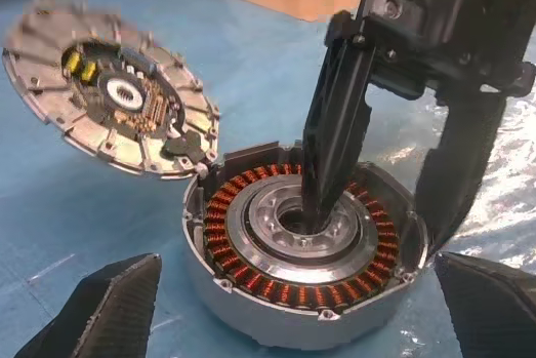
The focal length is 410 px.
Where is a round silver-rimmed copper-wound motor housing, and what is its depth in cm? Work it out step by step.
Pixel: (296, 289)
Opposite edges: (185, 236), (426, 259)
Size in the image = √((426 − 185)² + (259 − 236)²) = 242 px
Actual size ≈ 8.7 cm
Depth = focal length × actual size ÷ size in the image = 410 × 8.7 ÷ 242 = 14.7 cm
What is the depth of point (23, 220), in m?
0.190
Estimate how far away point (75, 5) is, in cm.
17.2
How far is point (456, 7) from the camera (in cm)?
12.5
